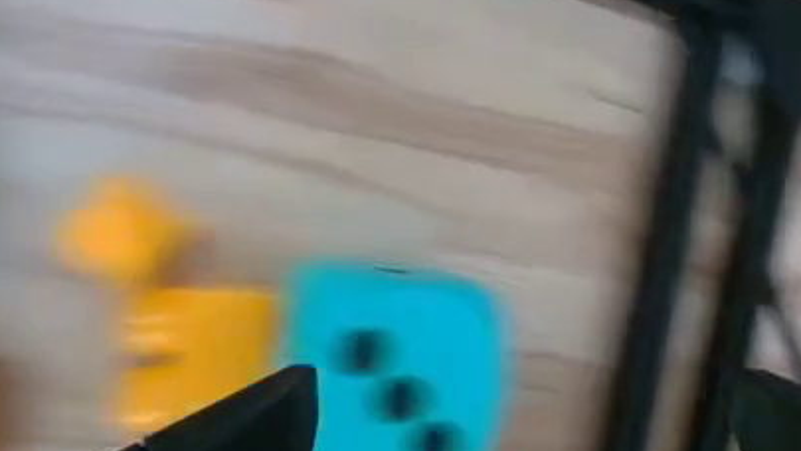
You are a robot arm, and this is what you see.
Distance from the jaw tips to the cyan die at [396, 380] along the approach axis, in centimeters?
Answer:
10.0 cm
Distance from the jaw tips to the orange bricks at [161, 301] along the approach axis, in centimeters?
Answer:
13.0 cm
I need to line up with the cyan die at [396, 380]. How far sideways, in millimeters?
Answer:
35 mm to the left
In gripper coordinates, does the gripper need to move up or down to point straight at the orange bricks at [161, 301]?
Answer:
down
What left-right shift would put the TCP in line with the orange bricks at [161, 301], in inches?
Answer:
5.0 in to the left
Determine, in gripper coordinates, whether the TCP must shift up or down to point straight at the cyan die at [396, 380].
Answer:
down
